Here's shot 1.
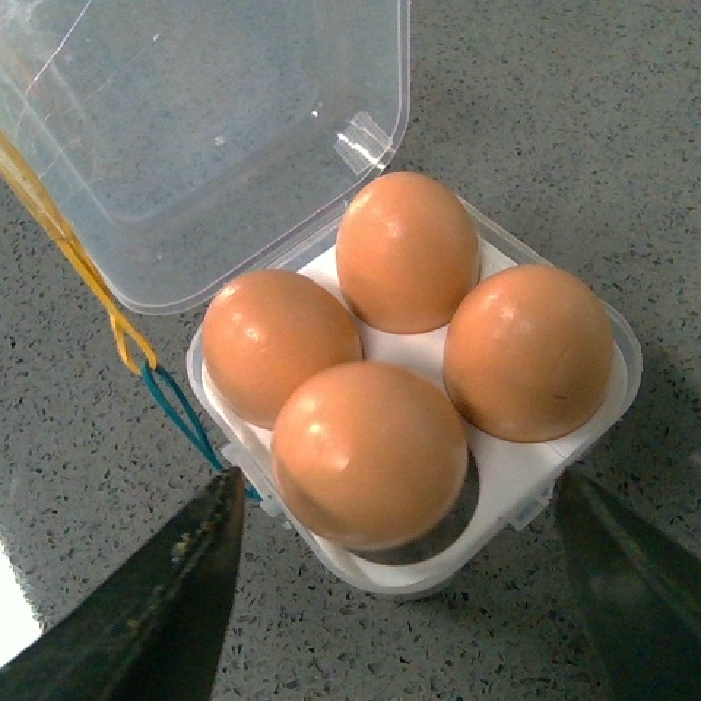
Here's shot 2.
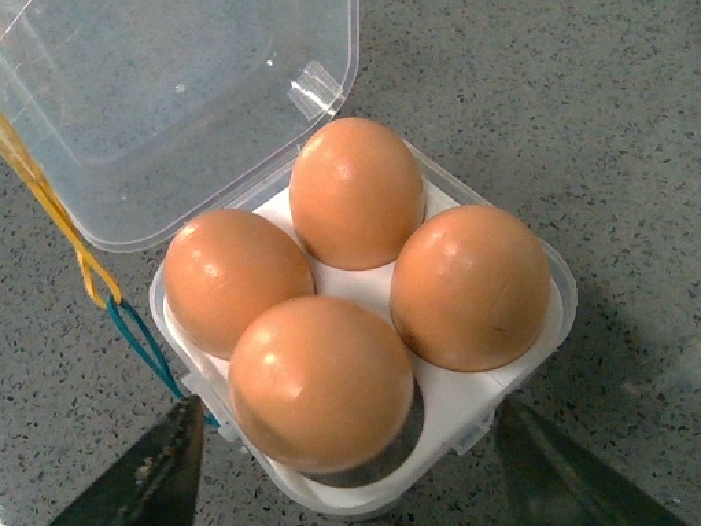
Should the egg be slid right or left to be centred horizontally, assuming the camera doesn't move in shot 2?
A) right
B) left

B) left

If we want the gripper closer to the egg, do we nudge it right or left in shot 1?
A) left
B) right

B) right

